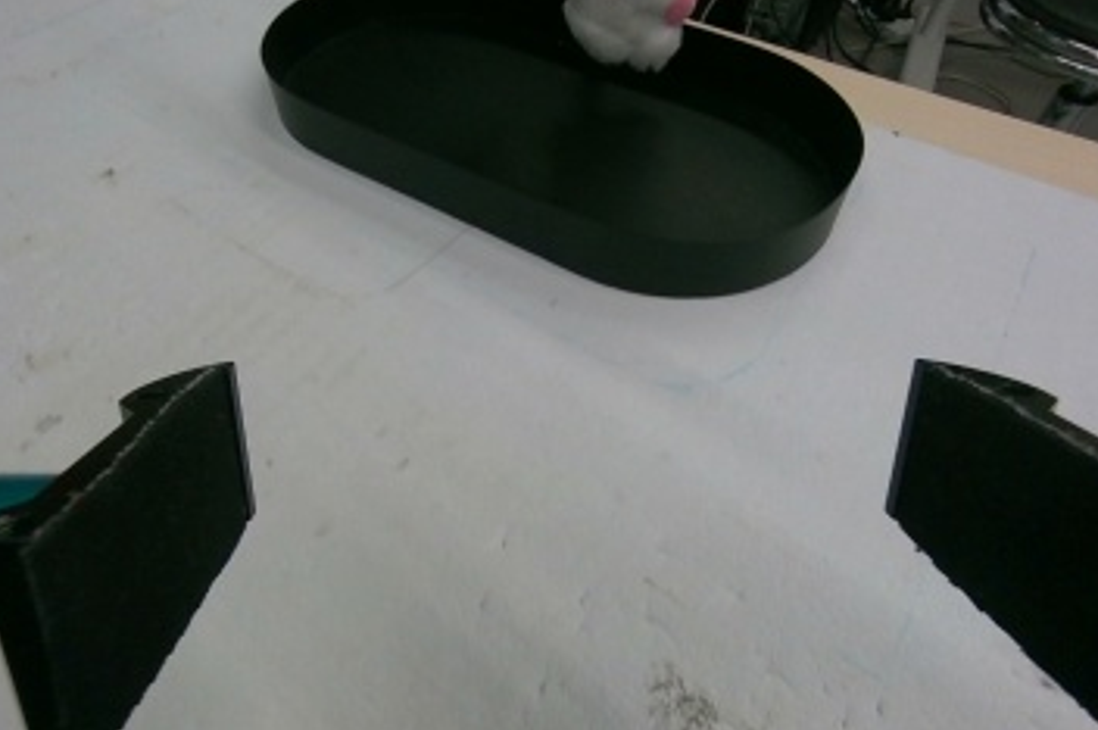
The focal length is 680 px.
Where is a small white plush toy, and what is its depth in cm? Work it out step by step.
Pixel: (625, 23)
Edge pixels: (569, 29), (681, 29)
Span in pixels = 681 − 569 = 112 px
Real span ≈ 5.0 cm
Distance = focal length × real span / span in pixels = 680 × 5.0 / 112 = 30.4 cm
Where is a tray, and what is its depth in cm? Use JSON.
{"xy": [706, 260], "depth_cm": 24.6}
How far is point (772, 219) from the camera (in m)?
0.285
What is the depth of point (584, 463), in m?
0.219
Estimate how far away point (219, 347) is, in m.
0.255
